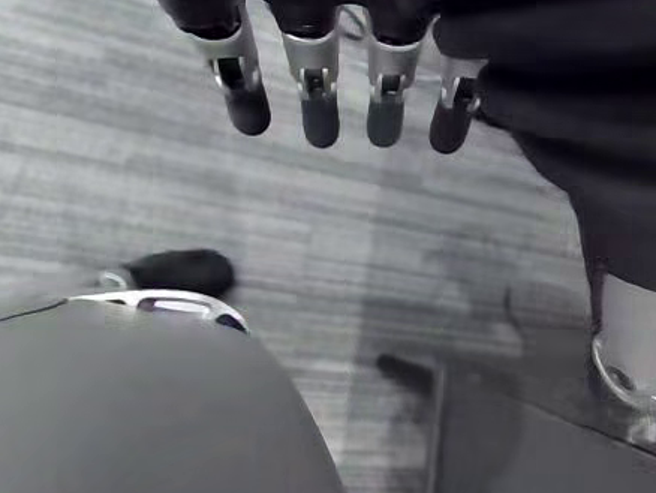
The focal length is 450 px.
Next: the spot at (80,343) or the spot at (51,80), which is closer to the camera? Use a full sentence.
Answer: Out of the spot at (80,343) and the spot at (51,80), closest to the camera is the spot at (80,343).
Does the camera see the spot at (503,357) from a shorter distance than the spot at (123,93)?
Answer: No
For this image, determine the depth of the spot at (295,210). Use a full sentence.
Answer: By my estimate, the spot at (295,210) is 0.648 m from the camera.
Say the depth of the spot at (312,312). Use a full sentence.
Answer: The camera is separated from the spot at (312,312) by 0.646 m.
What's the distance from my viewpoint to the spot at (213,186)? Use a full sentence.
Answer: The depth at the spot at (213,186) is 0.625 m.
Measure the straight-line distance from the spot at (213,186) to the spot at (503,357). Use a full sentence.
Answer: The estimated distance from the spot at (503,357) to the spot at (213,186) is 0.514 m.
